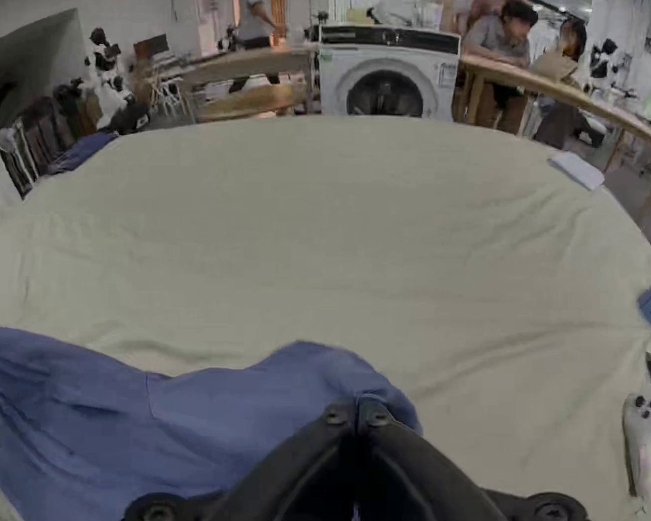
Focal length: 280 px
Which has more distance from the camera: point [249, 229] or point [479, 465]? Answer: point [249, 229]
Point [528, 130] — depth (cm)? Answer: approximately 165.2 centimetres
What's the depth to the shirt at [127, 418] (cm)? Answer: approximately 16.2 centimetres
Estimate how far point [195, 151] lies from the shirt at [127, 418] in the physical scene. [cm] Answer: approximately 64.2 centimetres
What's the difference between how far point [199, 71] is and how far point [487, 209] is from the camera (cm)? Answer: approximately 73.6 centimetres
